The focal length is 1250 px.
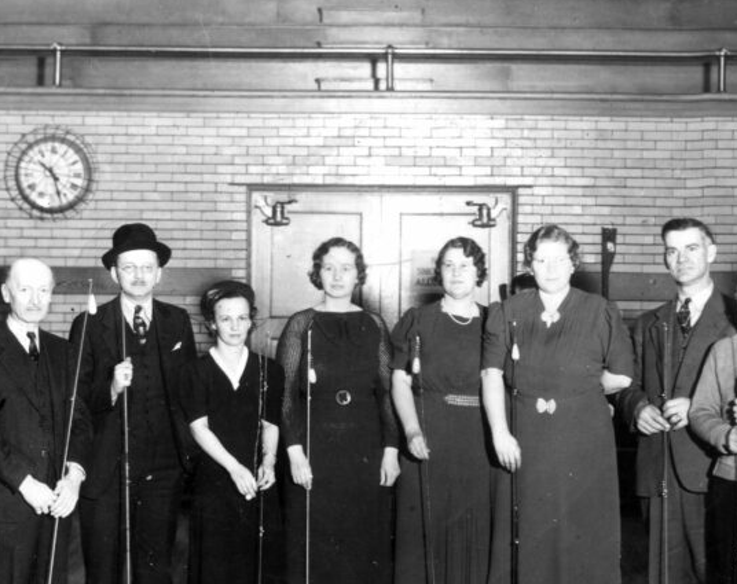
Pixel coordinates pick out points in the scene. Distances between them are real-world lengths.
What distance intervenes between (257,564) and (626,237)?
5.45m

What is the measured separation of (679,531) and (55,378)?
2406 mm

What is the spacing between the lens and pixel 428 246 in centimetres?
963

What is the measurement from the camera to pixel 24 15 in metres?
9.92

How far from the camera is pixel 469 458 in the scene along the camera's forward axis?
4.91m

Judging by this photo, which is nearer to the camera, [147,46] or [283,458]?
[283,458]

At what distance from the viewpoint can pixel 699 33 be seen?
9.76 metres

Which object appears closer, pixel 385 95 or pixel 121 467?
pixel 121 467

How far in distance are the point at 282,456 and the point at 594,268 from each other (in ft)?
15.7

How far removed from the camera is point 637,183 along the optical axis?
31.4ft

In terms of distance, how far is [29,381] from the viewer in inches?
178

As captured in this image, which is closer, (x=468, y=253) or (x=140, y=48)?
(x=468, y=253)

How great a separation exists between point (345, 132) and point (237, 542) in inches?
207

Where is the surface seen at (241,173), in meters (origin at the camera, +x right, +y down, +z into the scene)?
(-0.97, -0.90, 9.66)

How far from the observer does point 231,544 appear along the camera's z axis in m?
4.90

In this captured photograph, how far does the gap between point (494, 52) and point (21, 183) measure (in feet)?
12.2

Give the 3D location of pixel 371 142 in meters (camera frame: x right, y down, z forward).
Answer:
(0.03, -1.14, 9.65)

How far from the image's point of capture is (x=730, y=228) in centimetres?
950

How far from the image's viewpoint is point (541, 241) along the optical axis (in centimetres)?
476

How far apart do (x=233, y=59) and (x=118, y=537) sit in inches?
224

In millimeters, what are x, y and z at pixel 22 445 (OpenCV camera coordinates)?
(-1239, 552, 4451)
